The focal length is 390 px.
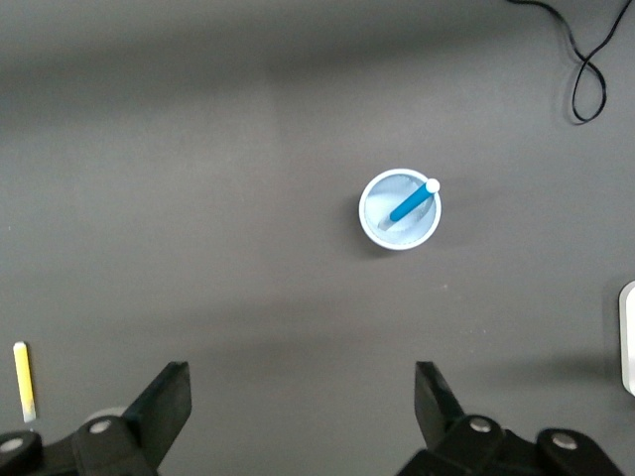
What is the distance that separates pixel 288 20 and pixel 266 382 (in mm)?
517

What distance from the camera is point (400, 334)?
1.810 feet

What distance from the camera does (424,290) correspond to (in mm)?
539

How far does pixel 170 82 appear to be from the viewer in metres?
0.535

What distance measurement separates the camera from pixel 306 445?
0.592m

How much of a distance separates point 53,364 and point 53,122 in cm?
38.2

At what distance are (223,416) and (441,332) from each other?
0.358 m

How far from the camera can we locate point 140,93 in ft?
1.778

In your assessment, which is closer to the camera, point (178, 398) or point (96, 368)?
point (178, 398)

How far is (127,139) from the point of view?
55.3 cm

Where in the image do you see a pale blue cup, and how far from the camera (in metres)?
(390, 190), 0.509 metres

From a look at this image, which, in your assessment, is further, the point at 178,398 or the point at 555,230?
the point at 555,230

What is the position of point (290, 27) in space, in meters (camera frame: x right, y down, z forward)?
(-0.040, -0.284, 0.509)

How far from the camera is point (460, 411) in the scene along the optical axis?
0.373 feet

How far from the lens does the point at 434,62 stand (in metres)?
0.497

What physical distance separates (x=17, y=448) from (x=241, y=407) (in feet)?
1.782

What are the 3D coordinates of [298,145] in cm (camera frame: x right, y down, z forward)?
(-3.0, -13.0, 53.0)

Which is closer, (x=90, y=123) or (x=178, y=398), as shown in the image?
(x=178, y=398)
